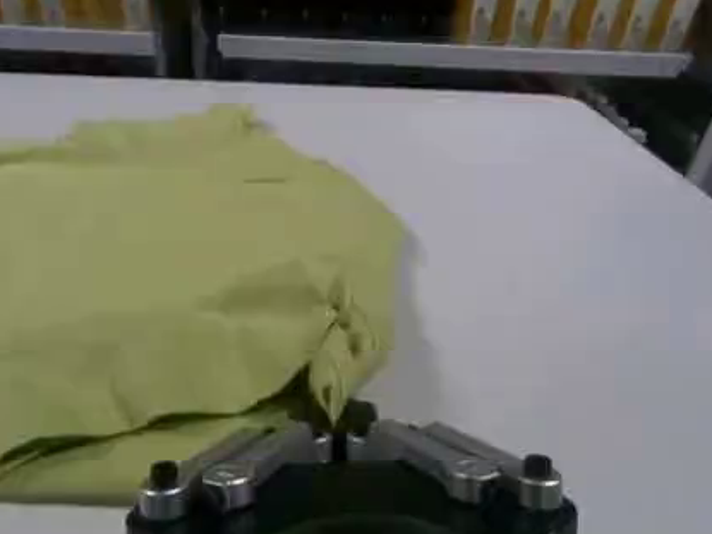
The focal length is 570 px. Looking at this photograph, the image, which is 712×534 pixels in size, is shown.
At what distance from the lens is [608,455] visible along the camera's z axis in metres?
0.233

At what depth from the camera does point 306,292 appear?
0.274m

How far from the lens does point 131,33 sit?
100.4cm

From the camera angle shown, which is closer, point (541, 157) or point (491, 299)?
point (491, 299)

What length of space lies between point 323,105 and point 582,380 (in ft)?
1.262

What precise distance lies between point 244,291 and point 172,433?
87 millimetres

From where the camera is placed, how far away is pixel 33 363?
23.1 cm

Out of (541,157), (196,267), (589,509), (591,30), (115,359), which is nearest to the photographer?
(589,509)

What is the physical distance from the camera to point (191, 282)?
0.975ft

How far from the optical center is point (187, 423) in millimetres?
213

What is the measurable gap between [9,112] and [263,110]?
22.2 cm

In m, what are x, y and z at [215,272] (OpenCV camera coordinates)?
(-0.077, 0.003, 0.307)

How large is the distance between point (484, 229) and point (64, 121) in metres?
0.361

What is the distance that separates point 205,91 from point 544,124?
0.336m

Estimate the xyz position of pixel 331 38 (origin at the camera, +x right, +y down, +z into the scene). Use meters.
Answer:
(-0.046, -0.414, 1.051)

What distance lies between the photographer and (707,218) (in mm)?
428

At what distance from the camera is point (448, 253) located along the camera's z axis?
1.162 feet

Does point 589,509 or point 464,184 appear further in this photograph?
point 464,184

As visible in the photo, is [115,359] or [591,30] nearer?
[115,359]

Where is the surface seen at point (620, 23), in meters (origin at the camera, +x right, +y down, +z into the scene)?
(0.489, -0.451, 1.104)

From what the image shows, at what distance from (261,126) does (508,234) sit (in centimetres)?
23.4

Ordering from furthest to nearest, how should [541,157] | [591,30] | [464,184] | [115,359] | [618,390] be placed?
[591,30] > [541,157] > [464,184] > [618,390] > [115,359]

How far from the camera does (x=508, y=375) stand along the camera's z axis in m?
0.267
